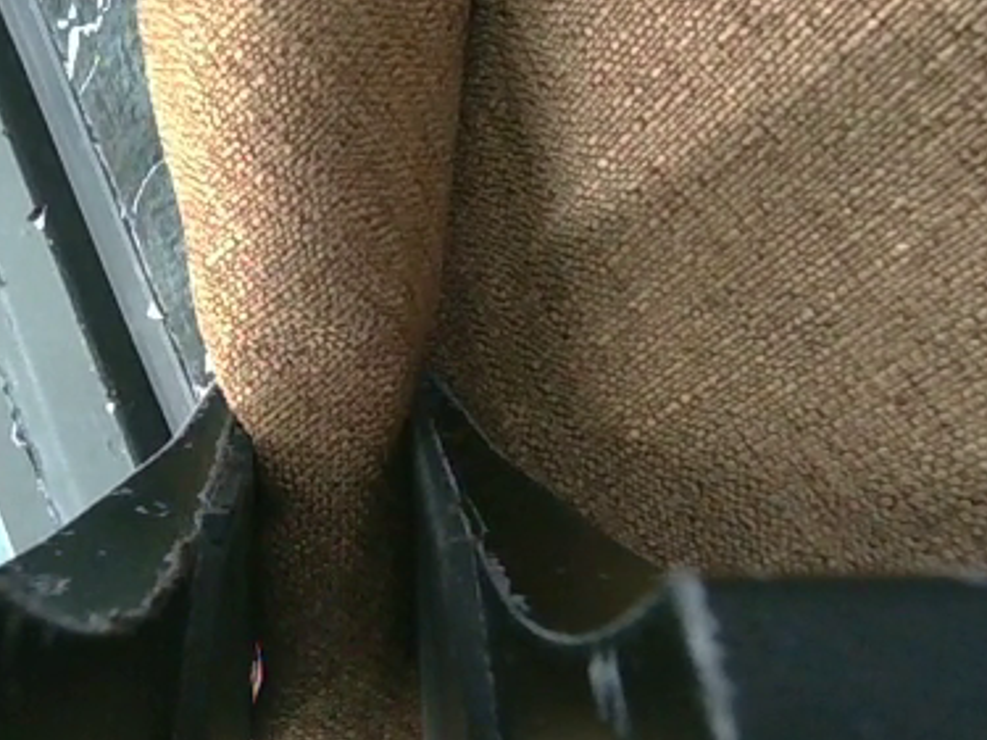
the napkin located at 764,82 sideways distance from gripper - 1.6 inches to the right.
